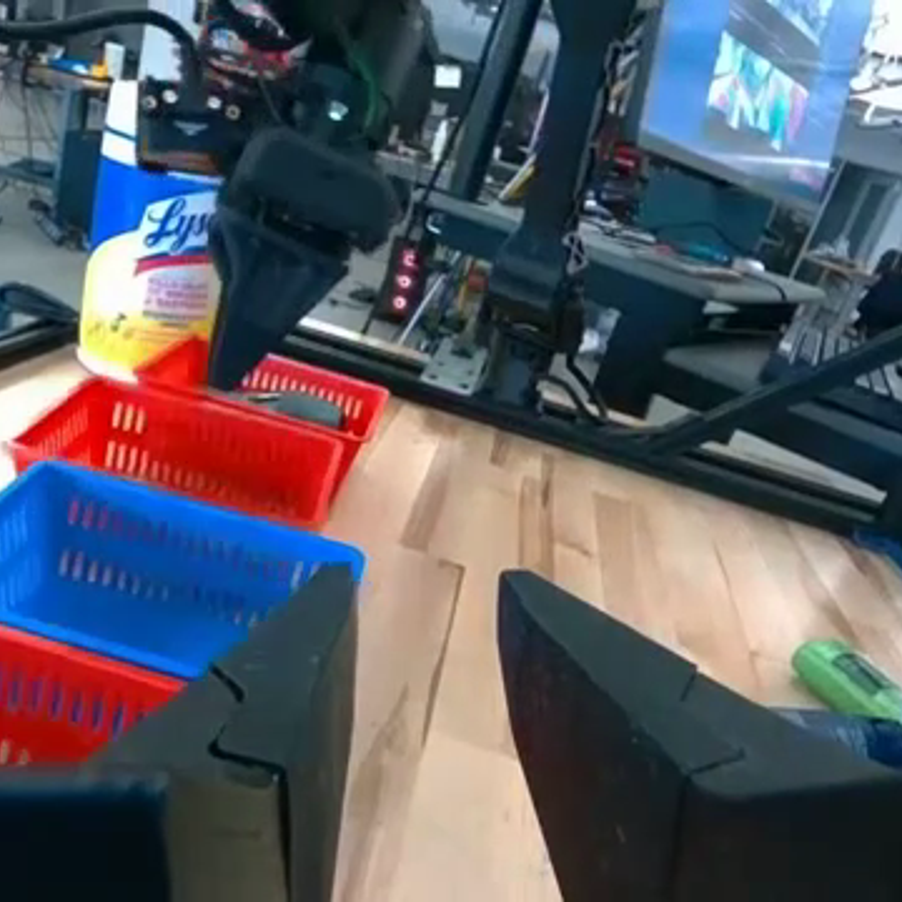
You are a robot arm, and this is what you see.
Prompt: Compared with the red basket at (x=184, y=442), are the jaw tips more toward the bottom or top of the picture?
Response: bottom

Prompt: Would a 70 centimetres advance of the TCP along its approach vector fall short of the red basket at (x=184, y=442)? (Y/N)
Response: N

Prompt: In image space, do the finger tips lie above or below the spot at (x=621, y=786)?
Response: above

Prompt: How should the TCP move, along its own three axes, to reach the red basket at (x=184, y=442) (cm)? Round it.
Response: left 11 centimetres; down 9 centimetres; forward 34 centimetres

